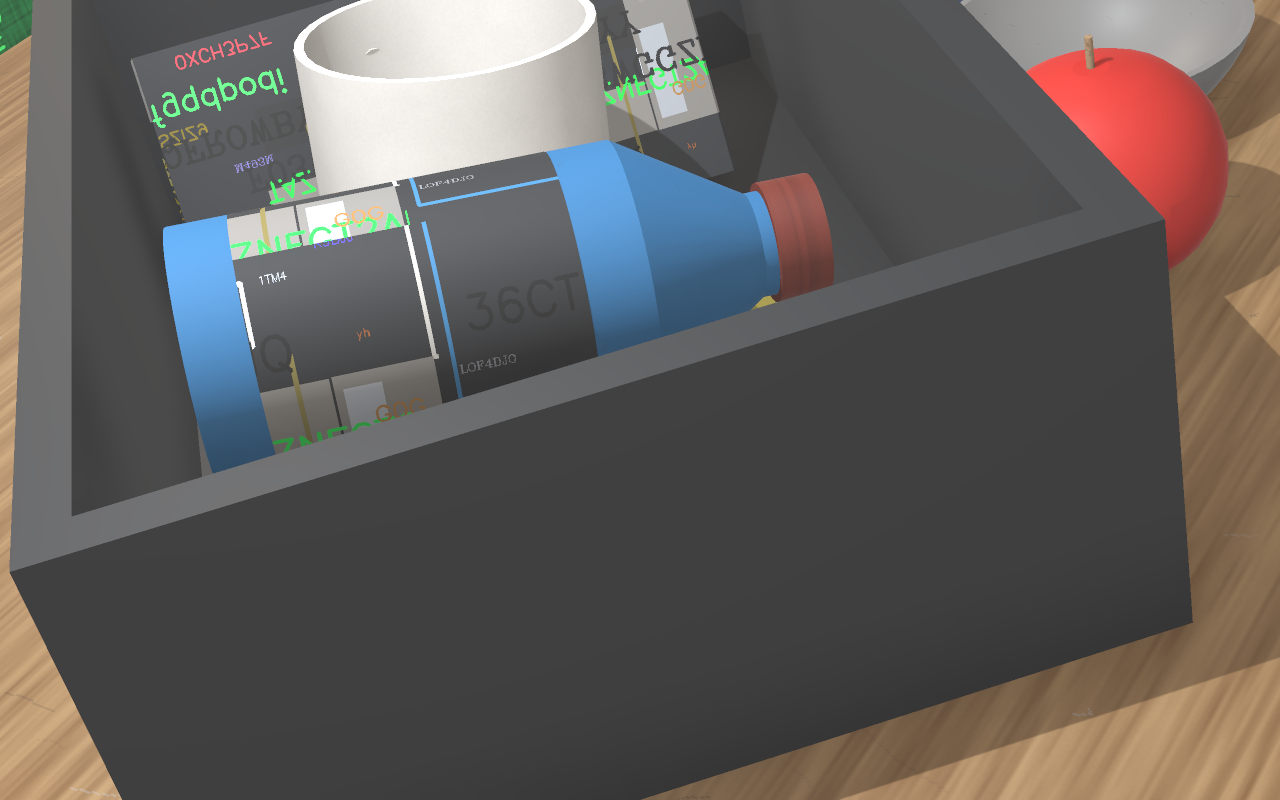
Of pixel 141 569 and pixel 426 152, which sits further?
pixel 426 152

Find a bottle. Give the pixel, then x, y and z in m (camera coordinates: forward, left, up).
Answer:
(465, 285), at (0.473, 0.040, 0.026)

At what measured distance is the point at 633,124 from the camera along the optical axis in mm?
716

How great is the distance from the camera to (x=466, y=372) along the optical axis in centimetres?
47.8

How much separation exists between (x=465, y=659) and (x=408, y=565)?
0.03 meters

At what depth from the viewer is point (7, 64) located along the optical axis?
98.4 centimetres

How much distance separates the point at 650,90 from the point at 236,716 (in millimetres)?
315

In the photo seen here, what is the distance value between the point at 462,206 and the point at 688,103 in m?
0.25

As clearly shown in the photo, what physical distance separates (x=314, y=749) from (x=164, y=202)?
0.35 meters

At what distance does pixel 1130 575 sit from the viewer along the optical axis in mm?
512

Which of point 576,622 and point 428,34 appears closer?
point 576,622

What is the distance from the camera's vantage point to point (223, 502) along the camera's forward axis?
443mm

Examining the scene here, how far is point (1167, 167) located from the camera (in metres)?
0.61

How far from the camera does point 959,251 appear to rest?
464mm

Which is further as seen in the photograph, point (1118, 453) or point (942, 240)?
point (942, 240)

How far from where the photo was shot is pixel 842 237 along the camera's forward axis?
27.63 inches

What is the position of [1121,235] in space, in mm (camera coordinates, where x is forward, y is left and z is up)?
(457, -106, 36)

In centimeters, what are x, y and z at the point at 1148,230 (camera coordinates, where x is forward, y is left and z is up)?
(45.8, -11.2, 3.7)
